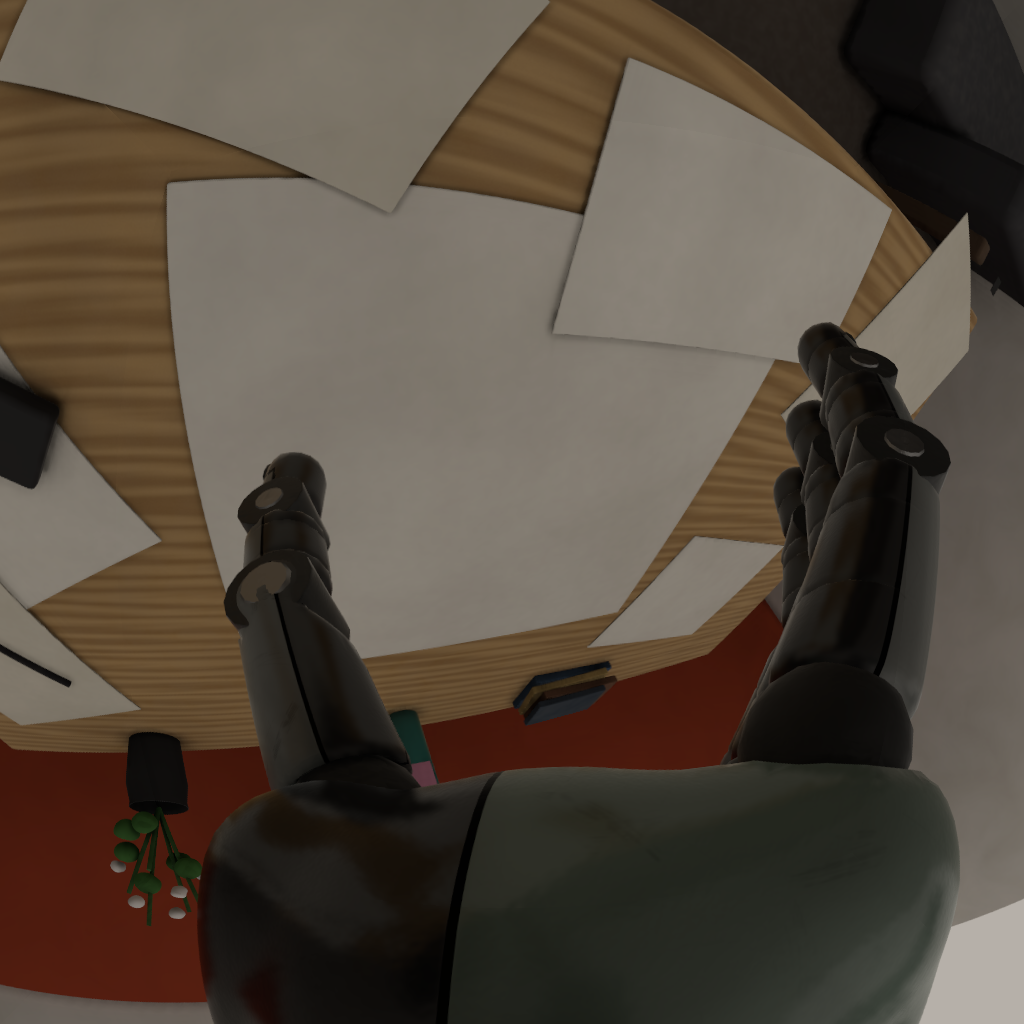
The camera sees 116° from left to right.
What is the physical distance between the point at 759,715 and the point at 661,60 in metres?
0.492

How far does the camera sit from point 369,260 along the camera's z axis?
1.197 ft

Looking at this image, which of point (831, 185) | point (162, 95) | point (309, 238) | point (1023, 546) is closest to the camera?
point (162, 95)

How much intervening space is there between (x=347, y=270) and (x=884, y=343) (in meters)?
0.866

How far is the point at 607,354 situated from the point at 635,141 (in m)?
0.233

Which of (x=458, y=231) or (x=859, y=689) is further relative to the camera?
(x=458, y=231)

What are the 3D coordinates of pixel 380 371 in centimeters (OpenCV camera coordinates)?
(-12.2, -13.1, 44.7)

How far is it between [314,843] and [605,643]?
1167 mm

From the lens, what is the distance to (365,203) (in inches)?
12.92

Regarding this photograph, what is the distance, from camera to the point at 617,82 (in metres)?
0.308

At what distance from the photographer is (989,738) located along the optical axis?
1.394 m

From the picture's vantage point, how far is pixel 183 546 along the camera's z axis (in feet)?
1.653

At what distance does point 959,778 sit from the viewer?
1489 millimetres

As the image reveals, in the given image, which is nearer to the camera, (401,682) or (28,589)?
(28,589)

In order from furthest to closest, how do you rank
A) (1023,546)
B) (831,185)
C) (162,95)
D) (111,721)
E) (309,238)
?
(1023,546), (111,721), (831,185), (309,238), (162,95)

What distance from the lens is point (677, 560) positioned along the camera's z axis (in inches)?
37.76

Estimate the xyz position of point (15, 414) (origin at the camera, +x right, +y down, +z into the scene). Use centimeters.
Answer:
(-43.4, -8.5, 28.2)

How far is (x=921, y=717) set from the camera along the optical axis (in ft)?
5.729

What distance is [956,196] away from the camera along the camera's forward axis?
2.800 feet

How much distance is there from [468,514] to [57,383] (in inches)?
19.48

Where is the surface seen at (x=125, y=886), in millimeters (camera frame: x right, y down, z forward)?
(-1091, 1058, 838)

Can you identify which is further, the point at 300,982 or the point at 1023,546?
the point at 1023,546

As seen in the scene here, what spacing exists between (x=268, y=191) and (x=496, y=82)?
192 millimetres
